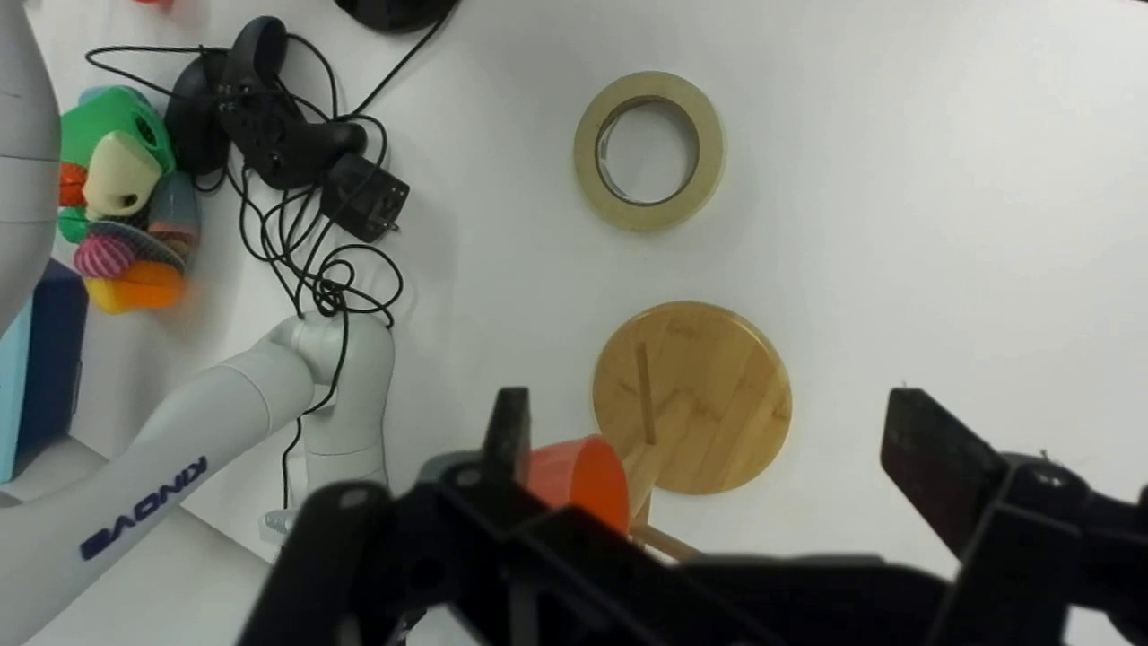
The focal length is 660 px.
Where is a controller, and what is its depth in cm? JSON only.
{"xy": [292, 149], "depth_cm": 56.5}
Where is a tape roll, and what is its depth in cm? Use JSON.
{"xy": [643, 88], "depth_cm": 48.3}
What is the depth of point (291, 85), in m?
0.613
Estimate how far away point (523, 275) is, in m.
0.563
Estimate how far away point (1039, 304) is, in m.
0.443
